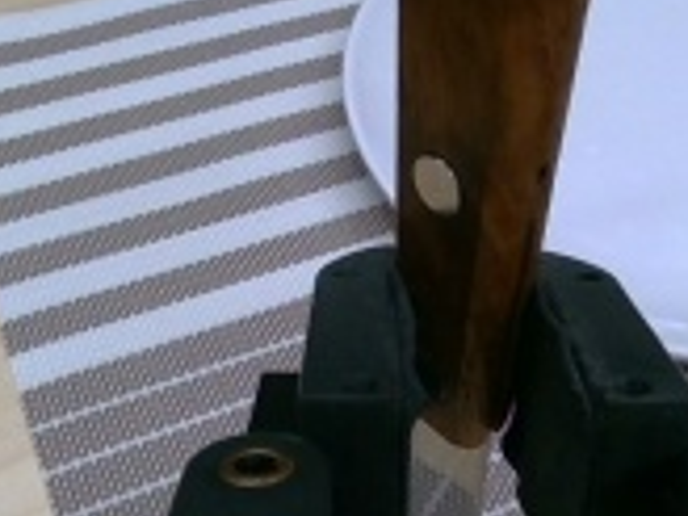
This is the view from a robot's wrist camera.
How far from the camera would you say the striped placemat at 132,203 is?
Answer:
10.6 in
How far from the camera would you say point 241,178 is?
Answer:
10.8 in
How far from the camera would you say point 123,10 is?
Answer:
12.8 in
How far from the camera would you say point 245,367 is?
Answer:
9.2 in
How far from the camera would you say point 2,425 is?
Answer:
8.8 in
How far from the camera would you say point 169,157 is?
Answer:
11.0 in
